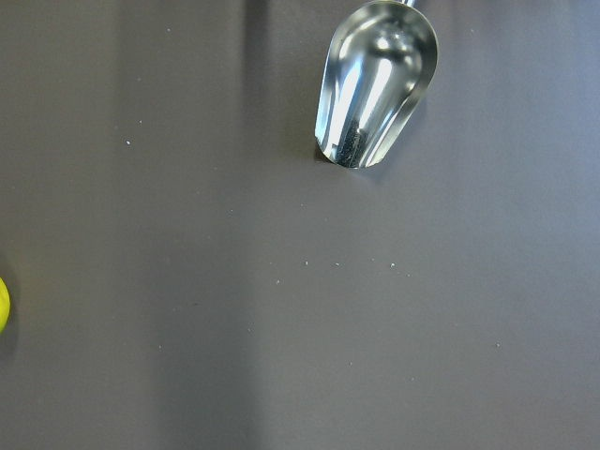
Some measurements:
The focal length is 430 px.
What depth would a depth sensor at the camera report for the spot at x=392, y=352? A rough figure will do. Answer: Depth: 40 cm.
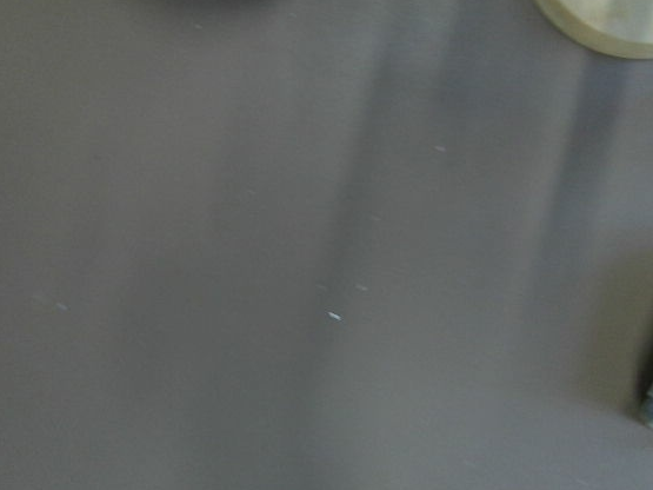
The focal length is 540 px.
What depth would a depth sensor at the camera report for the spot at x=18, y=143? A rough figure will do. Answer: Depth: 33 cm.
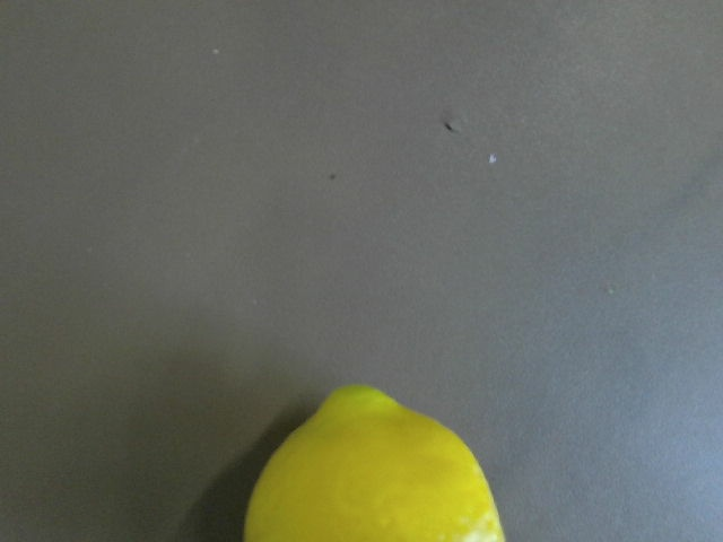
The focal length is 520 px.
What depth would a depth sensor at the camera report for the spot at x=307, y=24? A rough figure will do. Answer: Depth: 15 cm.
